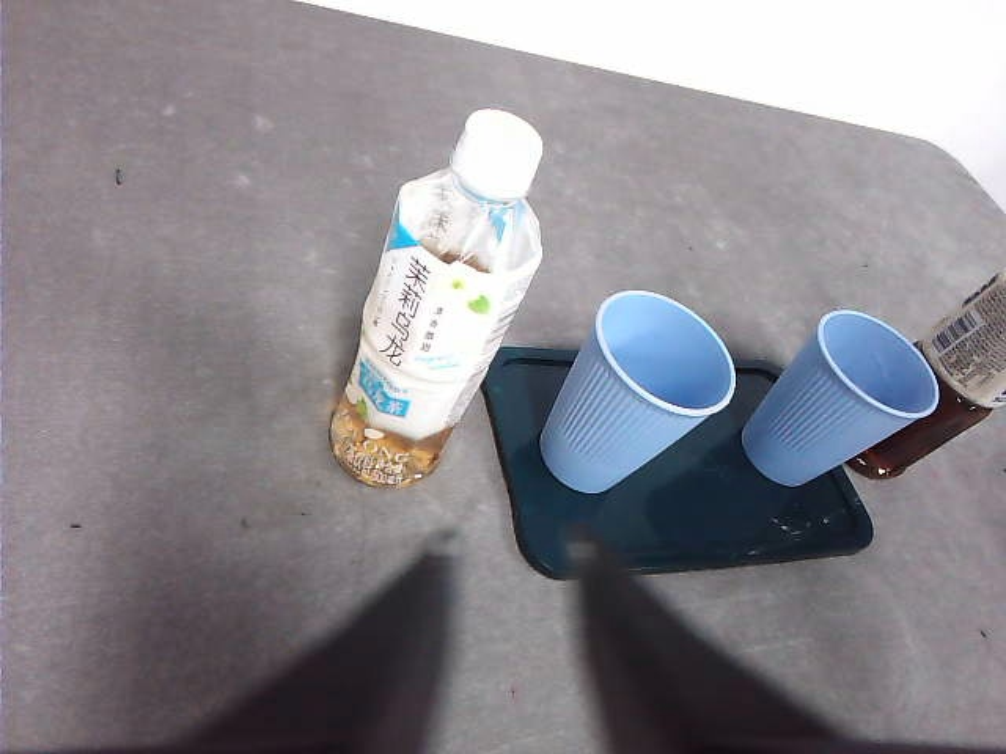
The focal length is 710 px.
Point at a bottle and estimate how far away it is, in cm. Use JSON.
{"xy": [462, 247], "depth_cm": 27.1}
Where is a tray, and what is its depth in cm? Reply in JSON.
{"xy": [697, 509], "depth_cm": 45.6}
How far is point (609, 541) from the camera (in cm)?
41.6
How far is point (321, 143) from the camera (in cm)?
54.5
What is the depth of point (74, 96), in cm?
48.3
